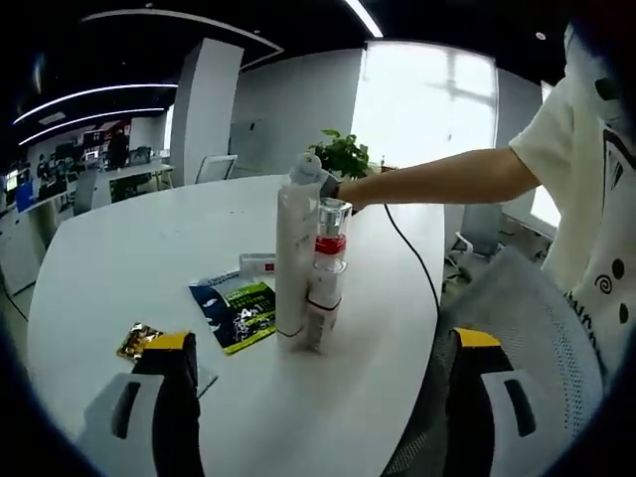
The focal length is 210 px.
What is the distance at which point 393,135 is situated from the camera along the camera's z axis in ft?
7.190

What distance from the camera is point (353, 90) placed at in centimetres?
219.0

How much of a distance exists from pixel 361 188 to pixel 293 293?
7.47 inches

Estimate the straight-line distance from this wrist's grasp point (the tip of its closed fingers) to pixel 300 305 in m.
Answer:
0.078

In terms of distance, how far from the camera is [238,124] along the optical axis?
3.059 meters

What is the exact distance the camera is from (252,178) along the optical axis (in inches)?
49.01

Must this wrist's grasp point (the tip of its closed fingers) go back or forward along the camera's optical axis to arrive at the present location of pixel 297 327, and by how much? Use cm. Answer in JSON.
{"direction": "forward", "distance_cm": 8.4}

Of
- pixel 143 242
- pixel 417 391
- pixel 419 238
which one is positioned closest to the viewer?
pixel 417 391

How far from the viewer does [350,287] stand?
36.0 cm

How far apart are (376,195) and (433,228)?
62.3 centimetres

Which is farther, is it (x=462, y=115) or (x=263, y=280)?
(x=462, y=115)

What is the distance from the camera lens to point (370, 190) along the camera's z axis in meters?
0.298

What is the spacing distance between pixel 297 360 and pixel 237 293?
140mm

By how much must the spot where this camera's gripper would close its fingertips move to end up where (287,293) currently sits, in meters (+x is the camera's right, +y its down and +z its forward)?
(-0.029, 0.000, 0.060)

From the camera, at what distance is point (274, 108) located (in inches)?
106.81

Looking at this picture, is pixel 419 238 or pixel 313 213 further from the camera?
pixel 419 238

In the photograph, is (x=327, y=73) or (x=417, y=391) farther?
(x=327, y=73)

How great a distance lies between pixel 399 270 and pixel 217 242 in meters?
0.413

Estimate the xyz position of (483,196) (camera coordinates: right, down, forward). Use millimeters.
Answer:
(224, -58, 226)

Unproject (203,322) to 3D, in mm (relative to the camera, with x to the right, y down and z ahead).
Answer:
(-159, 113, 232)

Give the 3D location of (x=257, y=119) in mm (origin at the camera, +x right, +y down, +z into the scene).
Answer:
(-1040, -1900, 2880)

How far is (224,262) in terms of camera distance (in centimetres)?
36.8

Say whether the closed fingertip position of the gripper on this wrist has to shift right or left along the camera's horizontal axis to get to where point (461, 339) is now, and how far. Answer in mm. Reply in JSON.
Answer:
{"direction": "right", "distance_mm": 73}

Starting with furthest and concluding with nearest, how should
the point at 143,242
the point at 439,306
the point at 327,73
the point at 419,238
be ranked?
the point at 327,73
the point at 419,238
the point at 143,242
the point at 439,306

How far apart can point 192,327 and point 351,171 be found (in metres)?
0.962

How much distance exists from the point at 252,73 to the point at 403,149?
9.497 feet

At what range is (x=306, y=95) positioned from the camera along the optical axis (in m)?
2.460
